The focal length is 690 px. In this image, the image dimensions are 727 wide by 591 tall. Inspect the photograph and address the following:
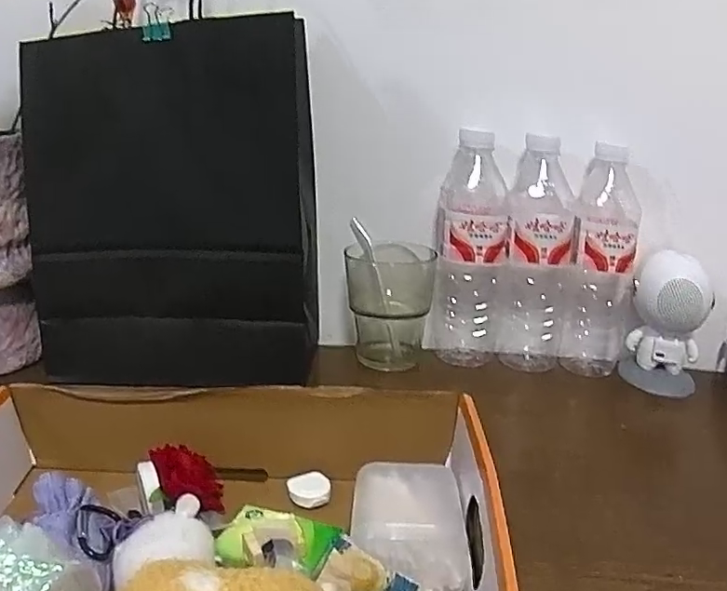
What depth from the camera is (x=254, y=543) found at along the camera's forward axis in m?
0.359

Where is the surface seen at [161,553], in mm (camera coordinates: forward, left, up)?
(318, 101, -127)

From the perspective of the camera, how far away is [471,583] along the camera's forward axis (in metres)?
0.342

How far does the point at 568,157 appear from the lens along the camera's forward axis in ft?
2.143

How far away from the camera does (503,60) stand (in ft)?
2.066

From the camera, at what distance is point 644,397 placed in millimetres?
629

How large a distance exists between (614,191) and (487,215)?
127 mm

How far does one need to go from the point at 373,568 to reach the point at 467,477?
0.104 metres

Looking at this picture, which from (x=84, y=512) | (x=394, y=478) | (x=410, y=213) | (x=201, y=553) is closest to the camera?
(x=201, y=553)

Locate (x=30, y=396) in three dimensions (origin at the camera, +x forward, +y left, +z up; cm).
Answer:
(45.7, 24.1, -6.7)

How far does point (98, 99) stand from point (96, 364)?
0.817 feet

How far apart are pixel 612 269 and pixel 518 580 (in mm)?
341

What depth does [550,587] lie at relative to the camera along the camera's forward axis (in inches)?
14.89

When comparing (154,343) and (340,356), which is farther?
(340,356)

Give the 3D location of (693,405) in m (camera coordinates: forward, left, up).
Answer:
(0.621, -0.326, -0.091)

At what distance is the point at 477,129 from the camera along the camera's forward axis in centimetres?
61.5

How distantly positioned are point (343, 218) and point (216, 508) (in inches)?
13.78

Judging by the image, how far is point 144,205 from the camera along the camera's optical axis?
57.7 cm

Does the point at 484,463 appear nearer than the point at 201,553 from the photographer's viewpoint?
No

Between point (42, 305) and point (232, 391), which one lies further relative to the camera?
point (42, 305)

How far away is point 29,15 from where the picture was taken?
628 mm

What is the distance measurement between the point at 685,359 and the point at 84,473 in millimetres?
575

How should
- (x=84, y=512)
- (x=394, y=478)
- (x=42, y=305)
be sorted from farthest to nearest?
(x=42, y=305), (x=394, y=478), (x=84, y=512)
